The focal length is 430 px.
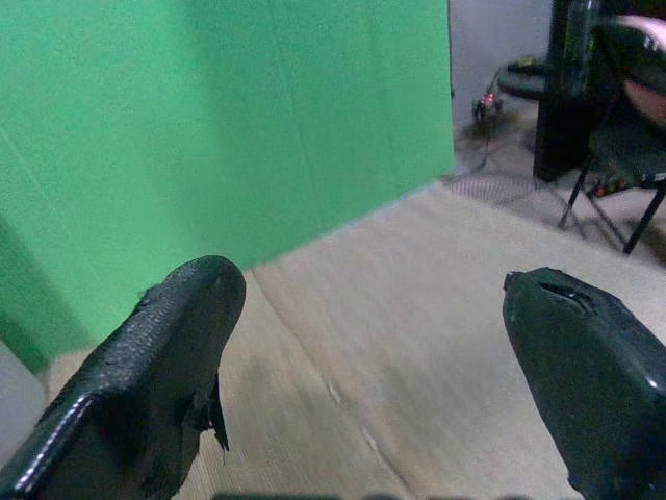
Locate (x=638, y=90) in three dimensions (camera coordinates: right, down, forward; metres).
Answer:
(0.718, -0.379, 1.006)

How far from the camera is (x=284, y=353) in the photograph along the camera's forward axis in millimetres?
289

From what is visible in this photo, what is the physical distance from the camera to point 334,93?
0.357 m

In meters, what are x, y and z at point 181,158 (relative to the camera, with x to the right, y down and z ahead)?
(-0.115, -0.067, 0.315)

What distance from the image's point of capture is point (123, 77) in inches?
10.91

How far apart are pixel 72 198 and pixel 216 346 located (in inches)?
10.41

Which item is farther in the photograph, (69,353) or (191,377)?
(69,353)

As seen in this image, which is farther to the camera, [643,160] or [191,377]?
[643,160]

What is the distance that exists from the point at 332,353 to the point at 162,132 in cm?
19.5

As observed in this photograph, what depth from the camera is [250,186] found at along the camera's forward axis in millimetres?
352

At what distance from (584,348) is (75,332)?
1.160 feet

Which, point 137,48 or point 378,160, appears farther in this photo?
point 378,160

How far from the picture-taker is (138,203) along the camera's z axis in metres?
0.312

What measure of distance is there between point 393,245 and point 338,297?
0.077 meters

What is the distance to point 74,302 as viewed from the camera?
1.040ft

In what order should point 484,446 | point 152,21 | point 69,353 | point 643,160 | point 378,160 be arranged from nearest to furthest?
point 484,446 < point 152,21 < point 69,353 < point 378,160 < point 643,160

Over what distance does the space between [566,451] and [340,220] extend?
1.118 feet

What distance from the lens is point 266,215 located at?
370 millimetres

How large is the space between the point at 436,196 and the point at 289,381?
247 millimetres

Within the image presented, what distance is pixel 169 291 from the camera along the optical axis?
0.075 meters

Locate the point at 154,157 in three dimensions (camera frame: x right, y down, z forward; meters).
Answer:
(-0.131, -0.066, 0.305)

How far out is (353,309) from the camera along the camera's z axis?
313mm

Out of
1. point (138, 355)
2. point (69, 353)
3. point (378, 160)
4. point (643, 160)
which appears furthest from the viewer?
point (643, 160)
